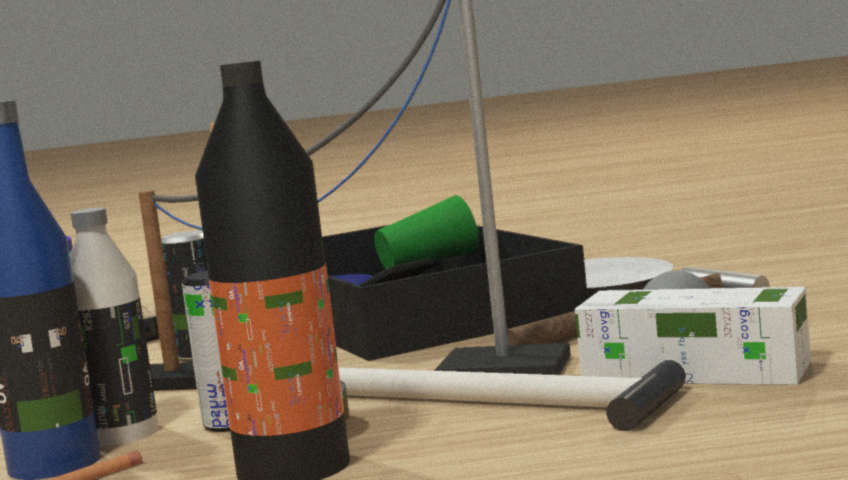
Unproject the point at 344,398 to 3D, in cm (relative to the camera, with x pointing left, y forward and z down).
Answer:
(6.7, 112.5, 13.3)

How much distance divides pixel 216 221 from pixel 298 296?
80 mm

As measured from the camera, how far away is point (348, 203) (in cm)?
265.0

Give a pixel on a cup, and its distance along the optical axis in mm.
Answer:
[429,234], 1573 mm

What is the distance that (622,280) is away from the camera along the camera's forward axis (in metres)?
1.579

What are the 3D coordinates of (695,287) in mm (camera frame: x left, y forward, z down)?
(-249, 1231, 44)

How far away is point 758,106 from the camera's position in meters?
3.828

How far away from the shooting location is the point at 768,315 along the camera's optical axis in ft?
3.599

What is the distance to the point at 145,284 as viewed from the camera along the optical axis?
6.426 feet

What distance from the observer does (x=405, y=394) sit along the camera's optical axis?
1178mm

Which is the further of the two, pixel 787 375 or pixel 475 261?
pixel 475 261

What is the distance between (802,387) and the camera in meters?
1.090

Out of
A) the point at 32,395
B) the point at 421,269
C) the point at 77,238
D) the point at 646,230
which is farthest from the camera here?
the point at 646,230

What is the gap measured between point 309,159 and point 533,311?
19.28 inches

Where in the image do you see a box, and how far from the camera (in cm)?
(697, 334), 112.5 cm

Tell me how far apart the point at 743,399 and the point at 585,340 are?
15.3 cm

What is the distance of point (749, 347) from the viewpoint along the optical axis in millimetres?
1109

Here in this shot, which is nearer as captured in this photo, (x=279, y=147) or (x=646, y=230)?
(x=279, y=147)

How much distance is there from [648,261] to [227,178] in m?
0.793
